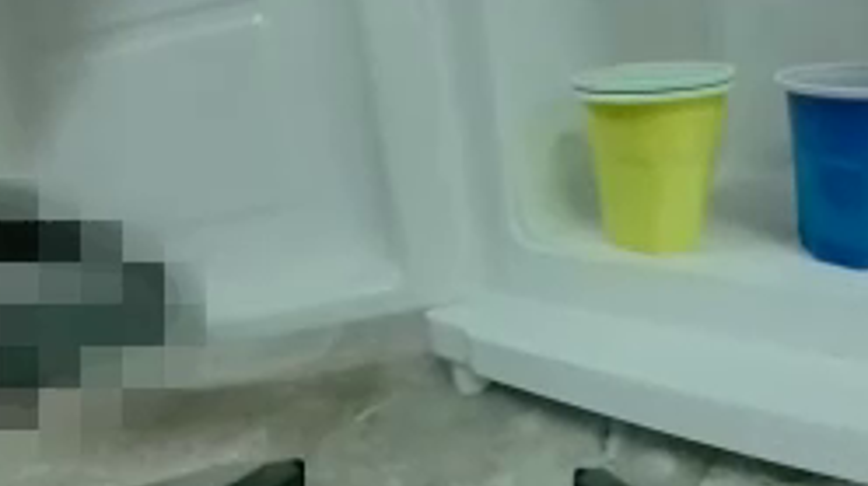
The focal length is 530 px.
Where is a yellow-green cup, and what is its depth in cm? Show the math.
Pixel: (656, 159)
Endpoints: (593, 159), (715, 159)
Apparent size = 715 - 593 = 122 px
Real size ≈ 5.5 cm
Depth = focal length * real size / apparent size = 530 * 5.5 / 122 = 23.9 cm
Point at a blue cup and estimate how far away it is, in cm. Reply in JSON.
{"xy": [866, 166], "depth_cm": 16.9}
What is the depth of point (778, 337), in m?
0.197
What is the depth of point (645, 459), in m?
0.219
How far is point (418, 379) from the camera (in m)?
0.309
